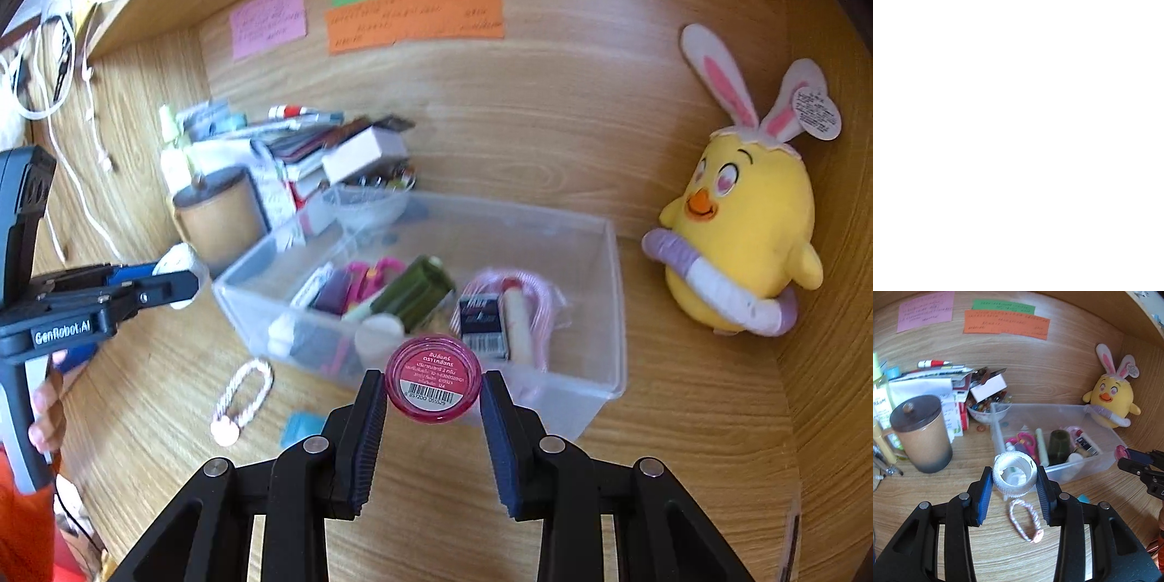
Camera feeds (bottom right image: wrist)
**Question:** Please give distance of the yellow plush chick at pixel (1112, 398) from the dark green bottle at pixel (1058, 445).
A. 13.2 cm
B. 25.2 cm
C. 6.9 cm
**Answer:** B

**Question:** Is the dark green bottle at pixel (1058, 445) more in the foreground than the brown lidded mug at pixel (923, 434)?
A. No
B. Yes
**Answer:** A

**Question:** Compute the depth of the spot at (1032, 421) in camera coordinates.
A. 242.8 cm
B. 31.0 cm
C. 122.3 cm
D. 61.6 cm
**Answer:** B

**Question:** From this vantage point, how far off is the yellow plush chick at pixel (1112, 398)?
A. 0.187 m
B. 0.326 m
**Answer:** B

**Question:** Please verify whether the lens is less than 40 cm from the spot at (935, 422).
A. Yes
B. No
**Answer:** A

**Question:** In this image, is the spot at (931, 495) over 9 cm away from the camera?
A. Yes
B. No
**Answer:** A

